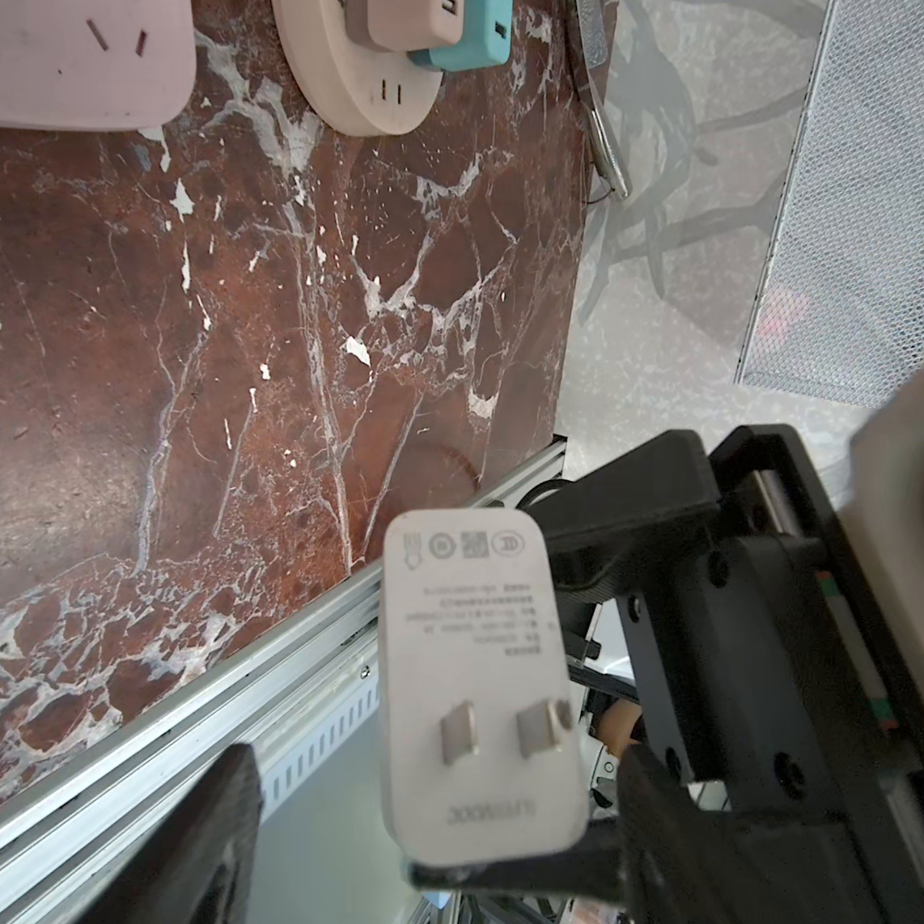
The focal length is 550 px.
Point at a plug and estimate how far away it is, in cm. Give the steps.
Location: (401, 15)
Opposite edges: (346, 16), (464, 16)
Apparent size = 464 − 346 = 118 px
True size ≈ 5.0 cm
Distance = focal length × true size / apparent size = 550 × 5.0 / 118 = 23.3 cm
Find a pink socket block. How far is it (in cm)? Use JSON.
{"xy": [13, 52], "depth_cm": 14.5}
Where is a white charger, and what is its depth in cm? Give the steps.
Location: (482, 760)
Opposite edges: (383, 689), (568, 684)
Apparent size = √((568 − 383)² + (689 − 684)²) = 185 px
True size ≈ 3.2 cm
Distance = focal length × true size / apparent size = 550 × 3.2 / 185 = 9.5 cm
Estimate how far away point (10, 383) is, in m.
0.188
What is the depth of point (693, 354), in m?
0.657
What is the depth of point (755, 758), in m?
0.116
